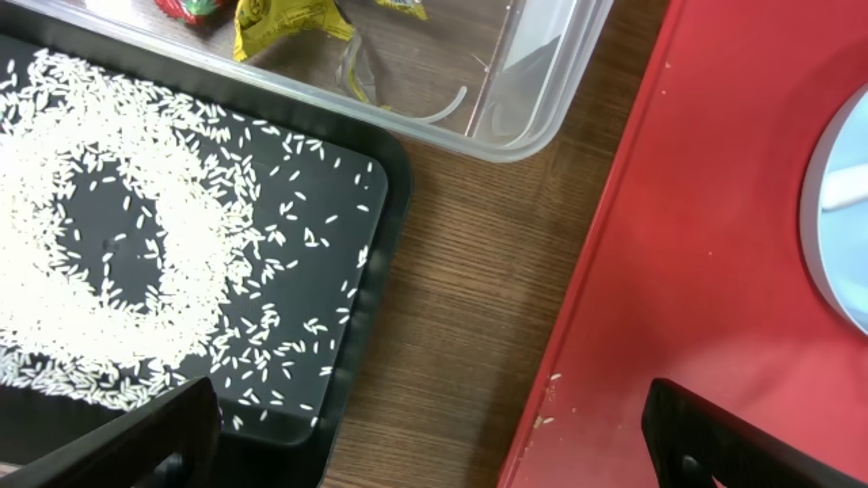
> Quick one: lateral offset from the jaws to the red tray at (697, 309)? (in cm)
Right: 15.8cm.
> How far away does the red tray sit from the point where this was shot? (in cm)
Around 26.1cm.
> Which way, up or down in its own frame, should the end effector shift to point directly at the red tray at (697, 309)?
Down.
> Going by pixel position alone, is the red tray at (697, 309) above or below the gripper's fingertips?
Above.
